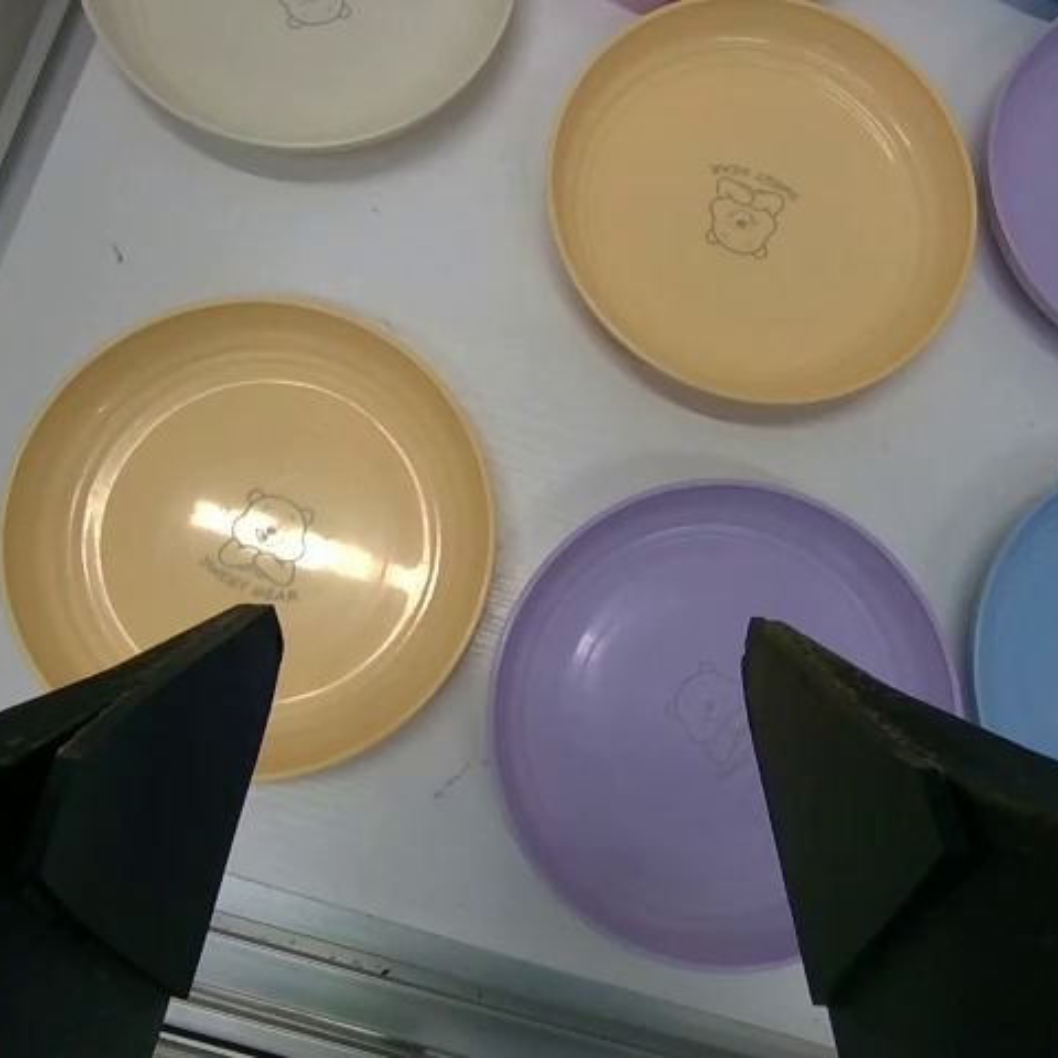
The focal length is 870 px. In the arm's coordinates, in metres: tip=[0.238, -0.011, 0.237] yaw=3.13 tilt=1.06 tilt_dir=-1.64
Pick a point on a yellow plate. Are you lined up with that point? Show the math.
Yellow plate: pixel (247, 450)
Spot straight below the gripper: (475, 668)
Offset right in the image ~ -0.100 m
Offset up in the image ~ 0.092 m
Image right, in the arm's axes = (cos(yaw), sin(yaw)) = (cos(3.13), sin(3.13)) = (-1.000, 0.012)
Image up, in the arm's axes = (-sin(yaw), cos(yaw)) = (-0.012, -1.000)
Move = offset right * image right + offset up * image up = -0.100 * (-1.000, 0.012) + 0.092 * (-0.012, -1.000) = (0.099, -0.093) m
Target = tip + move = (0.238, -0.011) + (0.099, -0.093) = (0.337, -0.104) m
Length of the move = sqrt(0.099**2 + (-0.093)**2) = 0.136 m
Lined up (within 0.02 m)? 0.136 >= 0.02, so no
